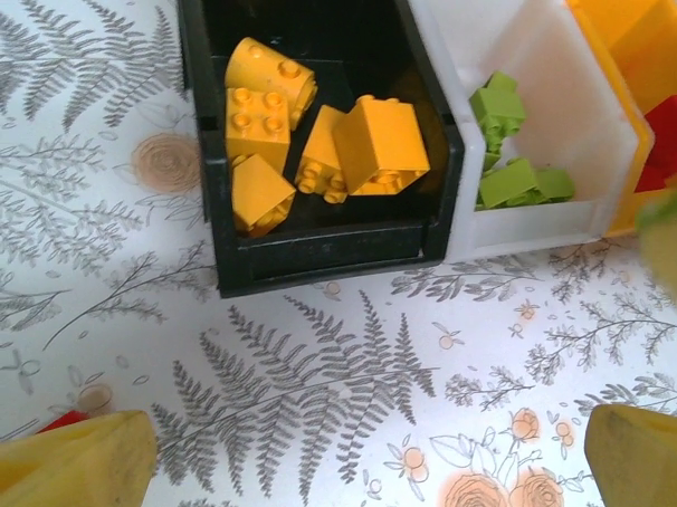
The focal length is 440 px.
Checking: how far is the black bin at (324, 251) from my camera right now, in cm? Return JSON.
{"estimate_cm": 21.2}
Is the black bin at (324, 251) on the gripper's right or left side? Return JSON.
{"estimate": "left"}
